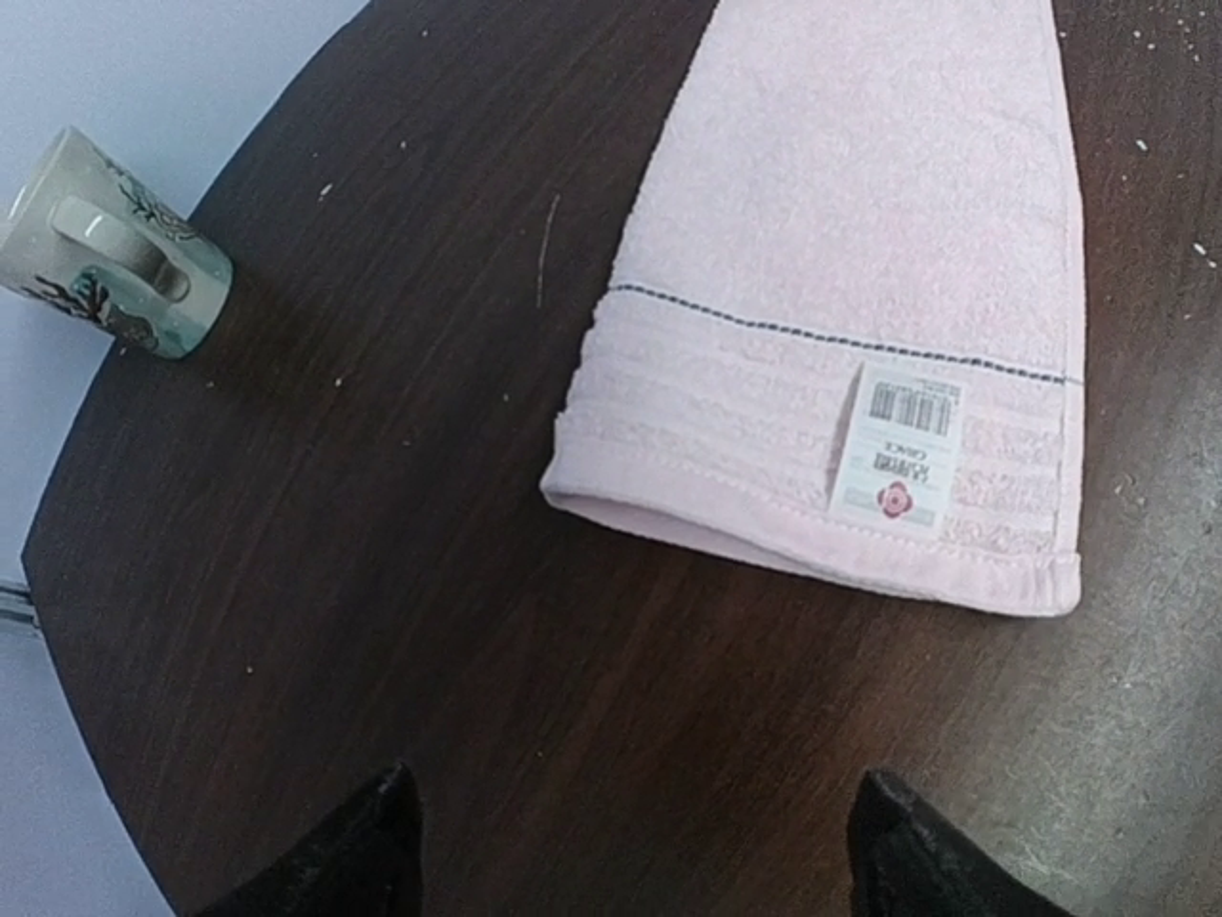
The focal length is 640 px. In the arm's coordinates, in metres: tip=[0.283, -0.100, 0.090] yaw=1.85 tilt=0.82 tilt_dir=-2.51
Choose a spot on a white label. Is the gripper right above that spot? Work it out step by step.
White label: at (905, 425)
Going straight down, the gripper lands at: (734, 761)
Offset right in the image: about 0.054 m
Offset up in the image: about 0.090 m
Image right, in the arm's axes = (cos(yaw), sin(yaw)) = (cos(1.85), sin(1.85)) = (-0.276, 0.961)
Image up, in the arm's axes = (-sin(yaw), cos(yaw)) = (-0.961, -0.276)
Move = offset right * image right + offset up * image up = 0.054 * (-0.276, 0.961) + 0.090 * (-0.961, -0.276) = (-0.101, 0.027) m
Goal = tip + move = (0.283, -0.100) + (-0.101, 0.027) = (0.182, -0.073) m
Length of the move = sqrt((-0.101)^2 + 0.027^2) = 0.105 m
Lined up (within 0.02 m)? 0.105 >= 0.02, so no
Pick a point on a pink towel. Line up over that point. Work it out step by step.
Pink towel: at (829, 381)
Going straight down, the gripper lands at: (734, 761)
Offset right in the image: about 0.034 m
Offset up in the image: about 0.107 m
Image right, in the arm's axes = (cos(yaw), sin(yaw)) = (cos(1.85), sin(1.85)) = (-0.276, 0.961)
Image up, in the arm's axes = (-sin(yaw), cos(yaw)) = (-0.961, -0.276)
Move = offset right * image right + offset up * image up = 0.034 * (-0.276, 0.961) + 0.107 * (-0.961, -0.276) = (-0.112, 0.003) m
Goal = tip + move = (0.283, -0.100) + (-0.112, 0.003) = (0.171, -0.097) m
Length of the move = sqrt((-0.112)^2 + 0.003^2) = 0.112 m
Lined up to begin with (within 0.02 m)? 0.112 >= 0.02, so no
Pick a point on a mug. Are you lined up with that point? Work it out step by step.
Mug: at (90, 247)
Going straight down, the gripper lands at: (734, 761)
Offset right in the image: about -0.248 m
Offset up in the image: about 0.183 m
Image right, in the arm's axes = (cos(yaw), sin(yaw)) = (cos(1.85), sin(1.85)) = (-0.276, 0.961)
Image up, in the arm's axes = (-sin(yaw), cos(yaw)) = (-0.961, -0.276)
Move = offset right * image right + offset up * image up = -0.248 * (-0.276, 0.961) + 0.183 * (-0.961, -0.276) = (-0.107, -0.289) m
Goal = tip + move = (0.283, -0.100) + (-0.107, -0.289) = (0.176, -0.389) m
Length of the move = sqrt((-0.107)^2 + (-0.289)^2) = 0.308 m
Lined up (within 0.02 m)? 0.308 >= 0.02, so no
